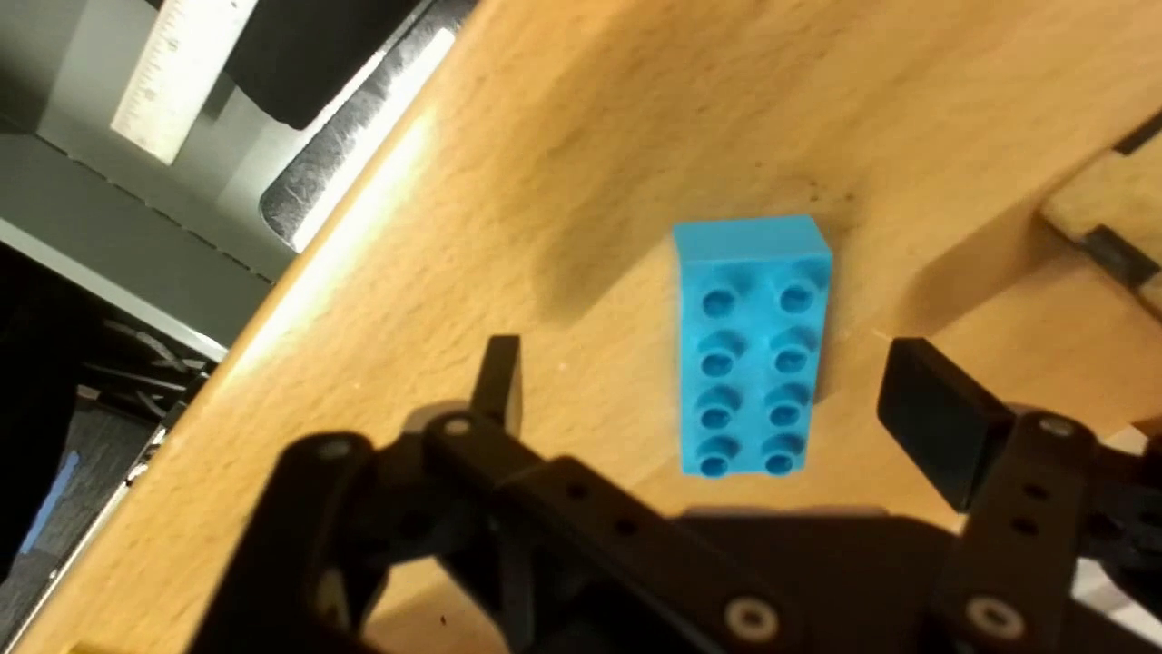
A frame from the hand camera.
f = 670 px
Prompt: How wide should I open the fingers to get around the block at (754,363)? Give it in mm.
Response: 32 mm

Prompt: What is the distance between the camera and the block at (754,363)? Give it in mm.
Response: 153 mm

